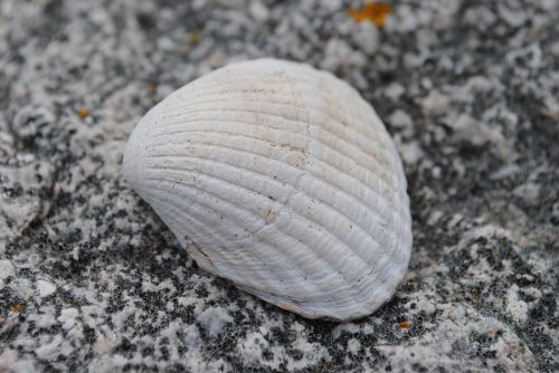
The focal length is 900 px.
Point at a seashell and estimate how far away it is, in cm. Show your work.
Location: (280, 187)
Endpoints: (159, 104), (403, 274)
Size in pixels = sqrt((403 - 159)^2 + (274 - 104)^2) = 297 px
Physical size ≈ 3.4 cm
Distance from the camera = focal length * physical size / size in pixels = 900 * 3.4 / 297 = 10.3 cm
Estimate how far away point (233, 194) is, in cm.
10.1
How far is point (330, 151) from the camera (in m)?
0.105
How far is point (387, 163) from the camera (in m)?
0.111
